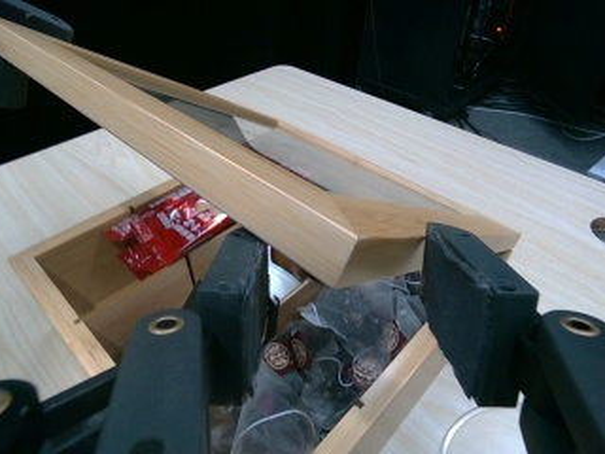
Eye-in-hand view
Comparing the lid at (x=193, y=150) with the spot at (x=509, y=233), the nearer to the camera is the lid at (x=193, y=150).
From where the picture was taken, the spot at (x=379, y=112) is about 576 mm away.
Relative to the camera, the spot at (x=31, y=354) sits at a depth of 292 mm.
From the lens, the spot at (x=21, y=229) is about 389 mm away.
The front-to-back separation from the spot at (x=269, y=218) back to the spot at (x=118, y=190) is 353 mm.
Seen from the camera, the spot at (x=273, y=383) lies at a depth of 211 mm.
